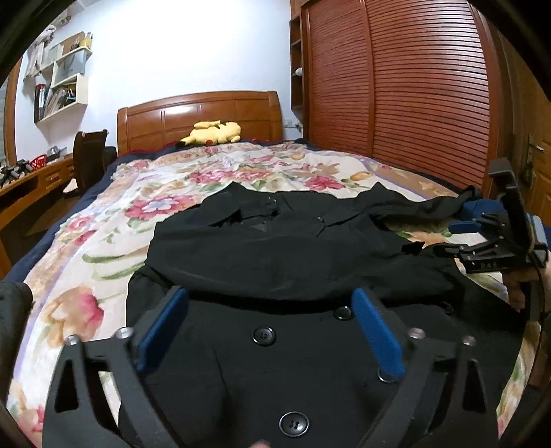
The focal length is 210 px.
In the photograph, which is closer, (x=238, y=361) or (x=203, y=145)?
(x=238, y=361)

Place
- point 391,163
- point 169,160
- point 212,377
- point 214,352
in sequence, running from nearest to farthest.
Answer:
point 212,377 < point 214,352 < point 391,163 < point 169,160

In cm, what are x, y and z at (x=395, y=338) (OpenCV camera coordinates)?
(4.9, 4.2, 6.5)

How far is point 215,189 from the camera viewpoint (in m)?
0.67

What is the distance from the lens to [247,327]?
20.6 cm

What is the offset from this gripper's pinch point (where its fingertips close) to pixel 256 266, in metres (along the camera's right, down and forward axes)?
(-0.016, 0.013, 0.158)

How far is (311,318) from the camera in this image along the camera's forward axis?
0.704ft

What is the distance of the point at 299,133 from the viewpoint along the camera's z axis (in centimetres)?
188.7

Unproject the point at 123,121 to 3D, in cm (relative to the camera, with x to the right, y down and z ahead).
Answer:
(-116.0, -88.6, 123.9)

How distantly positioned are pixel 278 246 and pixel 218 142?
129.4 centimetres

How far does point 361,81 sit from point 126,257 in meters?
1.29

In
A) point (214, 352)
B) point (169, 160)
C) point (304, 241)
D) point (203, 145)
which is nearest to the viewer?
point (214, 352)

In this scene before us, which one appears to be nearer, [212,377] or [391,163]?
[212,377]

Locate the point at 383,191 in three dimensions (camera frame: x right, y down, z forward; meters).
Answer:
(0.253, -0.090, 0.420)

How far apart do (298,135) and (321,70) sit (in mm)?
768

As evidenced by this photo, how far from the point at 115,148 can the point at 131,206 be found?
1.29 metres

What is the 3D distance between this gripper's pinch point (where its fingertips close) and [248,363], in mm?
94

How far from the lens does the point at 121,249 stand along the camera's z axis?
0.34 meters

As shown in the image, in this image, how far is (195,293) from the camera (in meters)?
0.24

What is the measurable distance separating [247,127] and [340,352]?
176.0cm

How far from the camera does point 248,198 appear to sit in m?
0.50

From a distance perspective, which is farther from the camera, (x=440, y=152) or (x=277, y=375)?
(x=440, y=152)

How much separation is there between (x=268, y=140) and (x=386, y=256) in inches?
64.16

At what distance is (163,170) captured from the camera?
1.02m

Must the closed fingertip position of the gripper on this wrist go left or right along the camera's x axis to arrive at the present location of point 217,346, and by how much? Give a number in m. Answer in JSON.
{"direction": "left", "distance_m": 0.050}

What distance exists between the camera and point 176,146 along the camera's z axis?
1.28 metres

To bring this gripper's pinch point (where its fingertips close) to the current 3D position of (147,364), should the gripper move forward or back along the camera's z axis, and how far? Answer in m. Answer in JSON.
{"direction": "back", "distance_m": 0.074}
